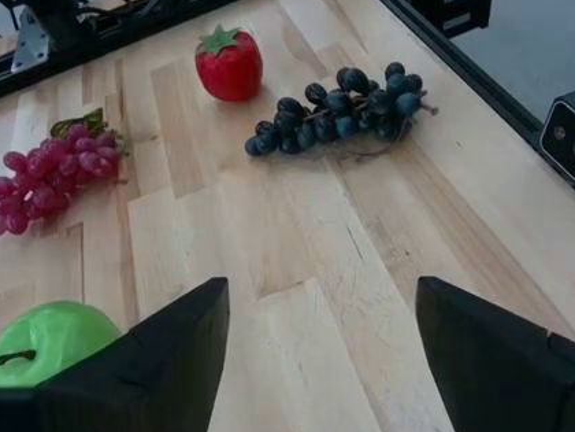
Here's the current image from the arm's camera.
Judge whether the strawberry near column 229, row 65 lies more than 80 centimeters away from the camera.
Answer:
No.
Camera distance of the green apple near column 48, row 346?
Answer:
Roughly 25 centimeters.
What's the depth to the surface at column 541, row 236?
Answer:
Roughly 29 centimeters.
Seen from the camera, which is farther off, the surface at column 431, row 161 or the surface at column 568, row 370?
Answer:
The surface at column 431, row 161.
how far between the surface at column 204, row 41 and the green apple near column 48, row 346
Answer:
Roughly 30 centimeters.
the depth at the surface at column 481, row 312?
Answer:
Roughly 8 centimeters.
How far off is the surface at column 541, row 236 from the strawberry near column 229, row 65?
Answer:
Roughly 29 centimeters.
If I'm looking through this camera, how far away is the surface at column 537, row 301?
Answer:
Roughly 26 centimeters.
